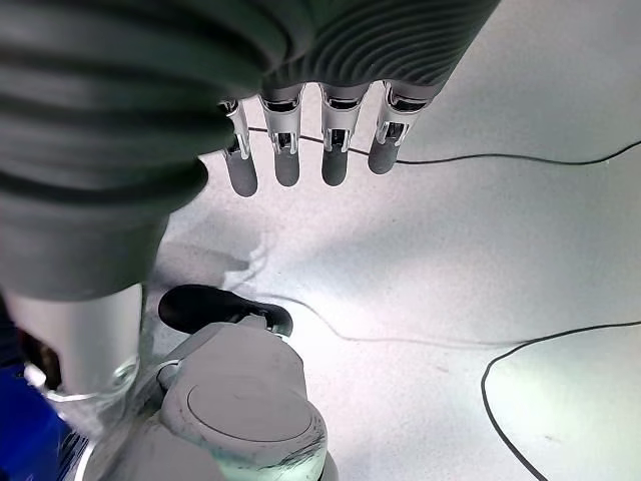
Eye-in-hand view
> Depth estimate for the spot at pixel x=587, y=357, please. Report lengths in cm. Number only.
60.6
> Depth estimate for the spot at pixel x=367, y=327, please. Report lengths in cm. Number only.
56.3
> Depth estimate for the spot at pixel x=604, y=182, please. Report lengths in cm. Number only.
62.2
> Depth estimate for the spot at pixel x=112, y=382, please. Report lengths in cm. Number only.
9.8
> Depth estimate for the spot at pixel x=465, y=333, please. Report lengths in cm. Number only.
58.2
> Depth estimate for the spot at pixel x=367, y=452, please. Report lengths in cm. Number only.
55.6
